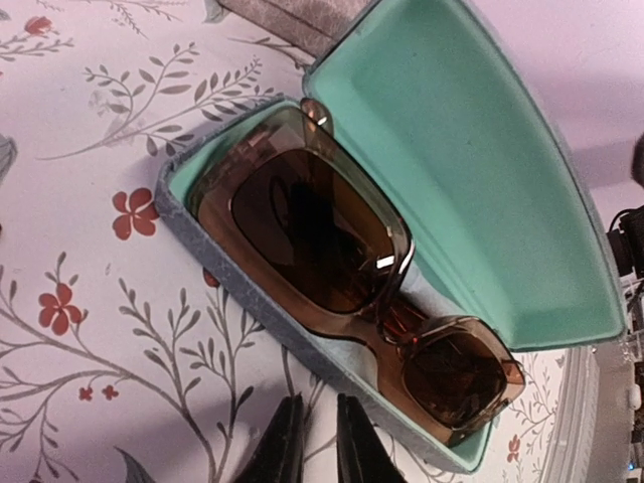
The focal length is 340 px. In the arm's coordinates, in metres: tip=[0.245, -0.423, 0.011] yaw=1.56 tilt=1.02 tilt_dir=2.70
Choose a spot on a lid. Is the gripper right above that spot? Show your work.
Lid: pixel (435, 111)
Going straight down, the gripper lands at: (320, 410)
Offset right in the picture ≈ 0.016 m
Offset up in the picture ≈ 0.092 m
Picture right, in the arm's axes = (cos(yaw), sin(yaw)) = (cos(1.56), sin(1.56)) = (0.011, 1.000)
Picture up, in the arm's axes = (-sin(yaw), cos(yaw)) = (-1.000, 0.011)
Move = offset right × picture right + offset up × picture up = 0.016 × (0.011, 1.000) + 0.092 × (-1.000, 0.011) = (-0.092, 0.017) m
Target = tip + move = (0.245, -0.423) + (-0.092, 0.017) = (0.153, -0.406) m
Length of the move = √((-0.092)² + 0.017²) = 0.094 m
Lined up (within 0.02 m)? 0.094 ≥ 0.02, so no
